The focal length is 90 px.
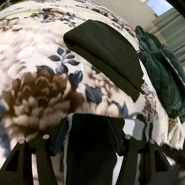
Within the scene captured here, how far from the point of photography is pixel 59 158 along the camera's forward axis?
0.335ft

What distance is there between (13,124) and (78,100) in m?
0.123

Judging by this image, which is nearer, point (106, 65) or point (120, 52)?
point (106, 65)

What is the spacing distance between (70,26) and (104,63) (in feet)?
0.563

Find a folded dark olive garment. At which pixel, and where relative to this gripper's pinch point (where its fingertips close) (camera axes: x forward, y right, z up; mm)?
(103, 56), offset (75, 40, 130)

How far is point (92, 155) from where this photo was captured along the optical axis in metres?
0.111

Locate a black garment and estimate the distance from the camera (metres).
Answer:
[92,142], 0.120 metres

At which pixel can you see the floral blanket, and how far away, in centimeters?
(28, 56), 13.0 centimeters

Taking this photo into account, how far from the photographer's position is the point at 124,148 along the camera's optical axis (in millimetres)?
65

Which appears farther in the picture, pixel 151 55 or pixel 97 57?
pixel 151 55

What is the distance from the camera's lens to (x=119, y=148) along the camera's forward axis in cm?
6.7

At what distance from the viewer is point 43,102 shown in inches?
4.85

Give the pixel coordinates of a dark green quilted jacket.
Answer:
[163, 74]

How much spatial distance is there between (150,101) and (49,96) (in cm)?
38.4

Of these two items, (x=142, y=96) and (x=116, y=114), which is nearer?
(x=116, y=114)

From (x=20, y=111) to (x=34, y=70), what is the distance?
0.078 metres

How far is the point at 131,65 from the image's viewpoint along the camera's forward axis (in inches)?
10.43

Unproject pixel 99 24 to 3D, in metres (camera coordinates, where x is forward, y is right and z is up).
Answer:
(0.263, 0.033, 0.270)

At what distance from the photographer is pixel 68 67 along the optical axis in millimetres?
170

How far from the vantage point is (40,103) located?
4.72 inches

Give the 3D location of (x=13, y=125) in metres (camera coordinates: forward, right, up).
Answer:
(0.083, -0.119, -0.050)
